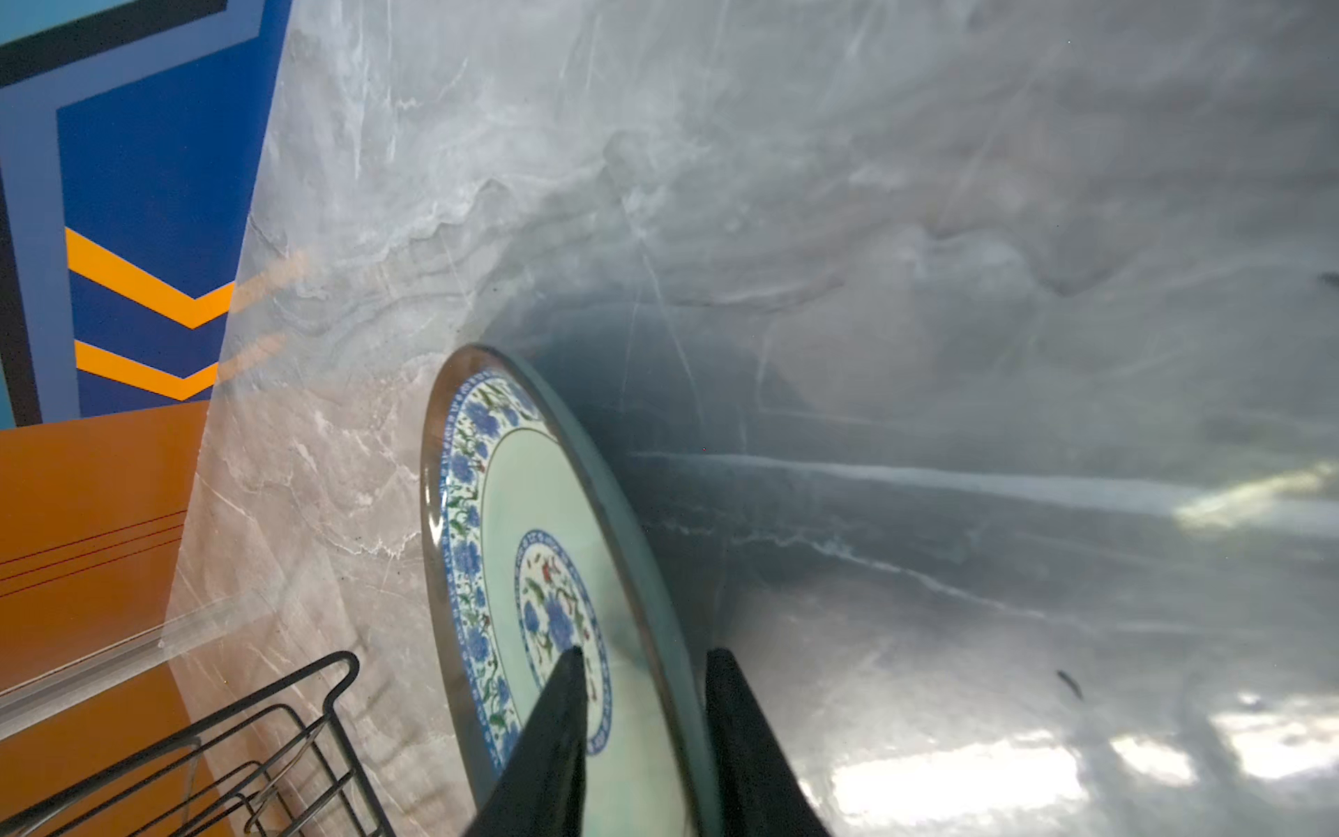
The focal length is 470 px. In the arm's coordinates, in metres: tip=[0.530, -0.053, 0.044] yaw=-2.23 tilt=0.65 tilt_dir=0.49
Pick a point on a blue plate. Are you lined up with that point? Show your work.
Blue plate: at (522, 508)
Where the gripper would land if it went straight down: (711, 601)
Error right in the picture ≈ -0.052 m
Error up in the picture ≈ 0.015 m
Picture right, in the arm's axes = (cos(yaw), sin(yaw)) = (cos(-2.23), sin(-2.23)) = (-0.612, -0.790)
Picture up, in the arm's axes = (-sin(yaw), cos(yaw)) = (0.790, -0.612)
Move = error right × picture right + error up × picture up = -0.052 × (-0.612, -0.790) + 0.015 × (0.790, -0.612) = (0.044, 0.032) m
Target = tip + move = (0.530, -0.053) + (0.044, 0.032) = (0.574, -0.021) m
Length of the move = √(0.044² + 0.032²) = 0.054 m
Lined up (within 0.02 m)? 0.054 ≥ 0.02, so no
